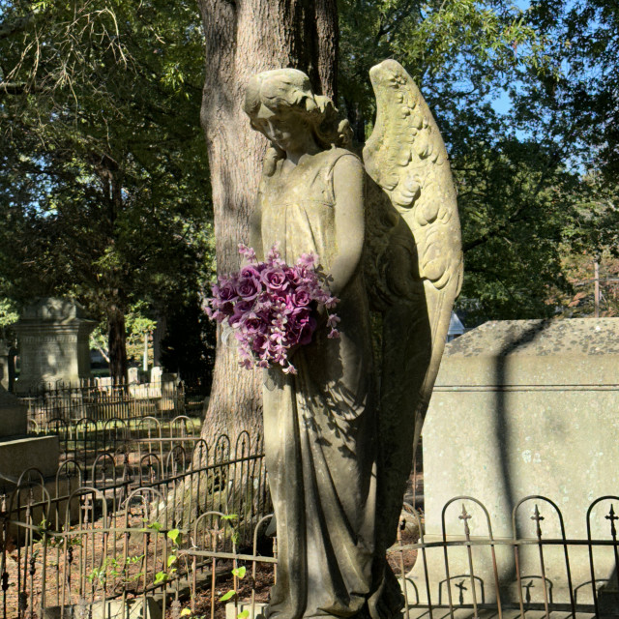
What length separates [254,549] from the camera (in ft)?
15.1

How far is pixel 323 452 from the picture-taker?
3.40 meters

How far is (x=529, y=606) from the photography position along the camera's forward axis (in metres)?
4.79

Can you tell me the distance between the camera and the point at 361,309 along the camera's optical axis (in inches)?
135

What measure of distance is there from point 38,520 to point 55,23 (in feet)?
30.2

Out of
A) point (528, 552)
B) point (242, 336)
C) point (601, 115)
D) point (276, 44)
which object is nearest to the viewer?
point (242, 336)

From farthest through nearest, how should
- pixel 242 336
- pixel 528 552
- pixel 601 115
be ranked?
pixel 601 115 > pixel 528 552 > pixel 242 336

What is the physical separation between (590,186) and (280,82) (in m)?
16.8

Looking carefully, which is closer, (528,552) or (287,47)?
(528,552)

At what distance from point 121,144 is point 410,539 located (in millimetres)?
12509

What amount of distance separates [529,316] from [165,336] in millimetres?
10913

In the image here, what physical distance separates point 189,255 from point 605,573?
18591mm

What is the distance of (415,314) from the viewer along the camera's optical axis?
149 inches

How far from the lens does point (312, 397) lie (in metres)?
3.38

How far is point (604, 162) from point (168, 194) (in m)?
10.5

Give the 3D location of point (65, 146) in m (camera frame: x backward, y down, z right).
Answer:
(-20.66, -4.22, -6.33)

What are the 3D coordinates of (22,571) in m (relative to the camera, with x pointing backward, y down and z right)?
(-7.24, 2.38, -2.60)

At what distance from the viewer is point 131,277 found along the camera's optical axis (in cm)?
2192

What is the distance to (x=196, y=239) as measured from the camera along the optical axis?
23.6 metres

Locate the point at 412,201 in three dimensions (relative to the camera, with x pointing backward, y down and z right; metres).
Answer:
(-3.76, -0.51, 0.49)

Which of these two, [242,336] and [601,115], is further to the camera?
[601,115]

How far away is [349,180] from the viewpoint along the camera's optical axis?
338 cm

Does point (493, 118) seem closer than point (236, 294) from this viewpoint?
No
